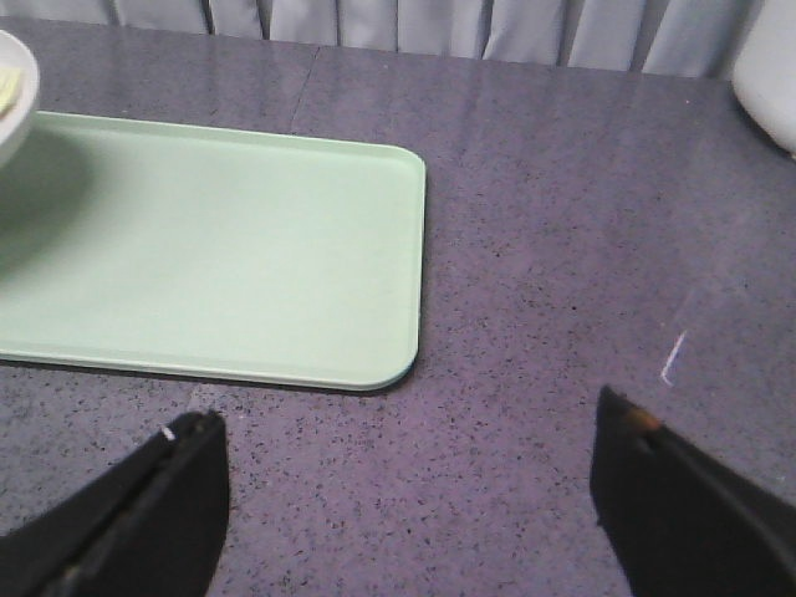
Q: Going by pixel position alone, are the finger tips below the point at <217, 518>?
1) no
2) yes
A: 1
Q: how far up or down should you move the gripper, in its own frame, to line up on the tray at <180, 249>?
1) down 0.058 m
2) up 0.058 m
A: 1
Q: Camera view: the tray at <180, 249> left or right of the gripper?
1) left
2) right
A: 1
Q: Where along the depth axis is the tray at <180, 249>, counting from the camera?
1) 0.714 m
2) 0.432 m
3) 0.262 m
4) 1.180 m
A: 2
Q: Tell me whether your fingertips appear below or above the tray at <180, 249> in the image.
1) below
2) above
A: 1
